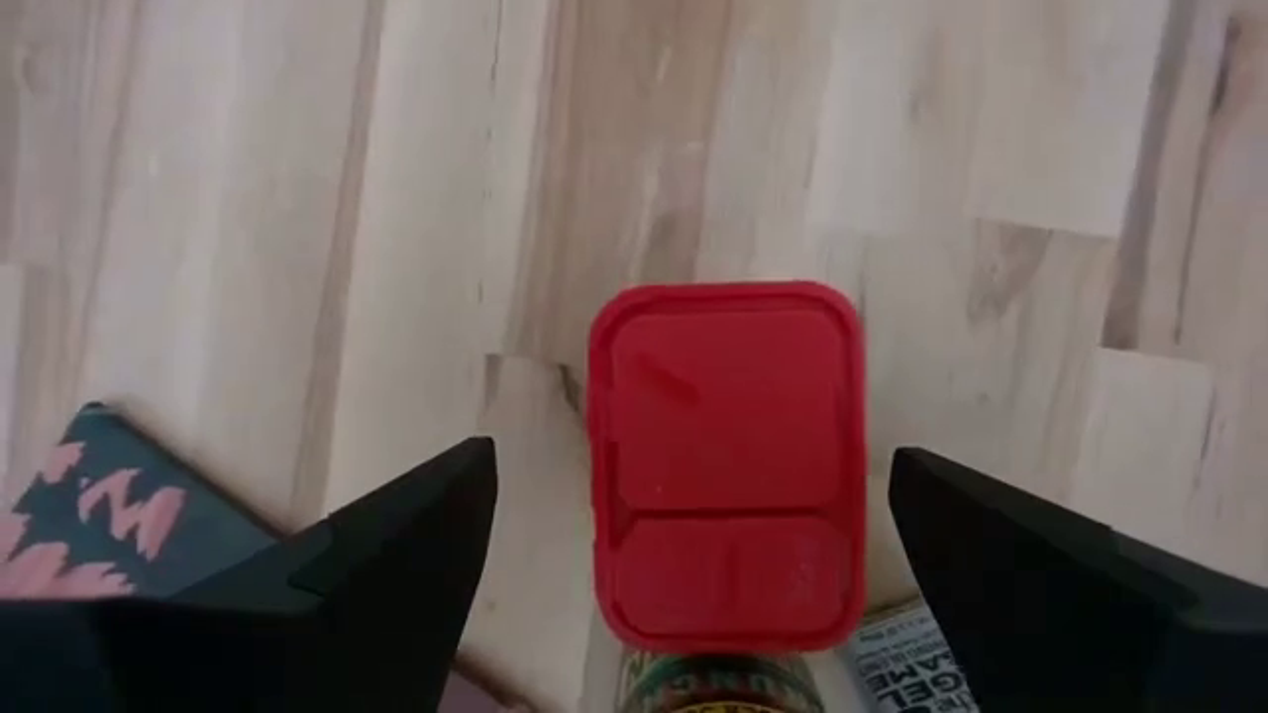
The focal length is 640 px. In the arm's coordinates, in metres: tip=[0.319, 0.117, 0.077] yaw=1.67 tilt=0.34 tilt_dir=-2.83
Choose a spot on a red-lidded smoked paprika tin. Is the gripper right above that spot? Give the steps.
Red-lidded smoked paprika tin: pixel (724, 387)
Going straight down, the gripper lands at: (697, 468)
Error right in the image: about 0.004 m
Error up in the image: about 0.014 m
Image right, in the arm's axes = (cos(yaw), sin(yaw)) = (cos(1.67), sin(1.67)) = (-0.099, 0.995)
Image up, in the arm's axes = (-sin(yaw), cos(yaw)) = (-0.995, -0.099)
Move = error right * image right + error up * image up = 0.004 * (-0.099, 0.995) + 0.014 * (-0.995, -0.099) = (-0.014, 0.003) m
New position = tip + move = (0.319, 0.117) + (-0.014, 0.003) = (0.305, 0.120) m
Length of the move = sqrt((-0.014)^2 + 0.003^2) = 0.014 m
Lined up (within 0.02 m)? 0.014 < 0.02, so yes
